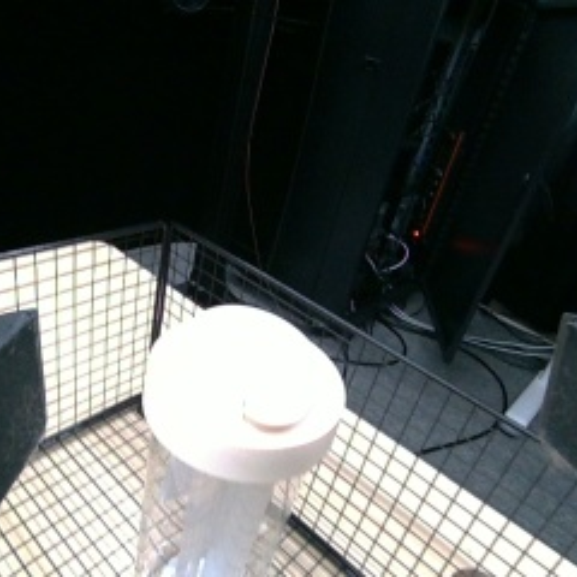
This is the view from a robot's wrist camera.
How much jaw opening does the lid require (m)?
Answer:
0.079 metres
